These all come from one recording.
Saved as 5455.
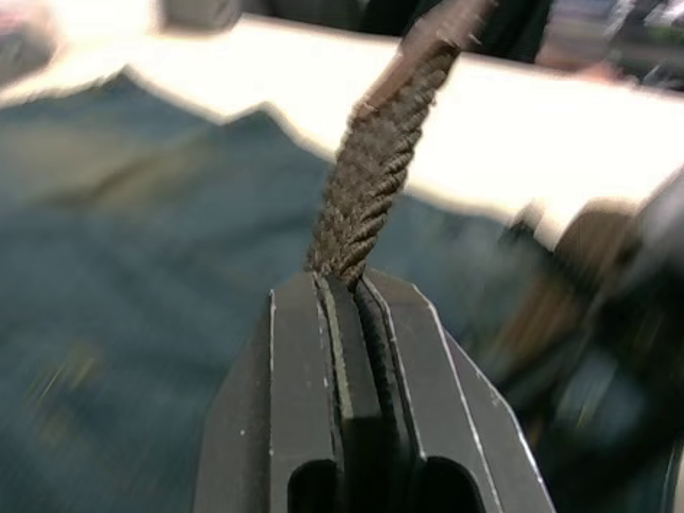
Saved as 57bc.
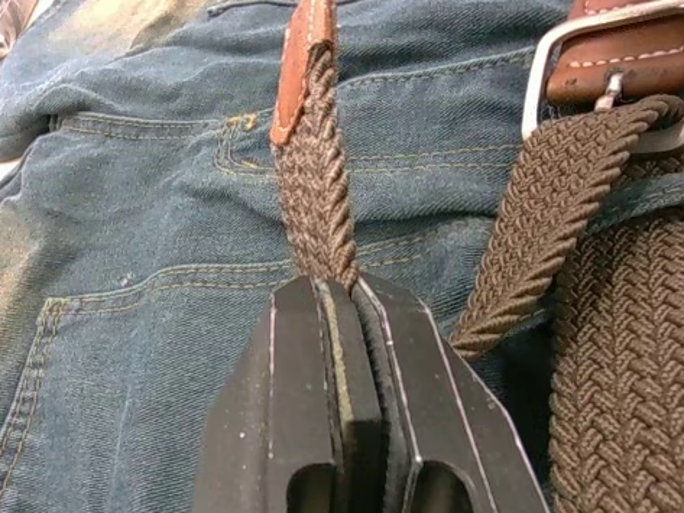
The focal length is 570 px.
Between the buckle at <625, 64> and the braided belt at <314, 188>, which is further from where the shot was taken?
The buckle

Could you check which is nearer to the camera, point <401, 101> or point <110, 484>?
Point <110, 484>

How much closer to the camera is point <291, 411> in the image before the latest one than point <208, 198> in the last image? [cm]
18.3 cm

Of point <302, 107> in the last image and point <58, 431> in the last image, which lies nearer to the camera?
Point <302, 107> in the last image

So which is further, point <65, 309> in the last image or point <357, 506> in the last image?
Point <65, 309> in the last image

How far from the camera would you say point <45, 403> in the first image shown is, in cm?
19.8 cm

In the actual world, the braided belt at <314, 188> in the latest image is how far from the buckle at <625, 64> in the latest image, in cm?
9.9 cm

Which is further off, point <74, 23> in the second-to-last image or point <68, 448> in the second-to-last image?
Point <74, 23> in the second-to-last image

